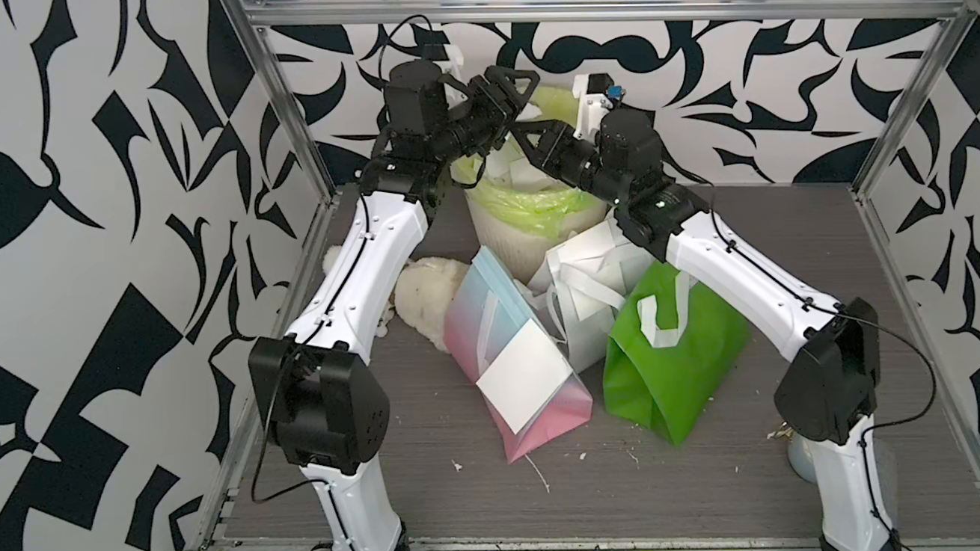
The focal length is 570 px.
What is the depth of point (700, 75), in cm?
109.3
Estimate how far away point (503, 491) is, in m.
0.835
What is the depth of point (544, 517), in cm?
82.3
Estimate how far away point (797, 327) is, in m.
0.535
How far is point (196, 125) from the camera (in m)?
0.864
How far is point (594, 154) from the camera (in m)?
0.699
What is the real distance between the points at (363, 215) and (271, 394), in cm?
18.4
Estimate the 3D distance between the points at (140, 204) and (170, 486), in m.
0.398
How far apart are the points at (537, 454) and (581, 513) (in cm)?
10.4
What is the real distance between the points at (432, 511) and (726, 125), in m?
0.903
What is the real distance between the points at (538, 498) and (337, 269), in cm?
50.1
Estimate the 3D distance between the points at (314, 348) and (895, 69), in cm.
110.7
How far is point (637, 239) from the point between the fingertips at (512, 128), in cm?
25.3
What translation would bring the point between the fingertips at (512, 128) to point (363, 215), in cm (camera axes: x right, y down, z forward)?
-12.8, 13.0, -20.8
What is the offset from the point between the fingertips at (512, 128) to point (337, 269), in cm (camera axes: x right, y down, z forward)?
-13.8, 18.3, -24.6
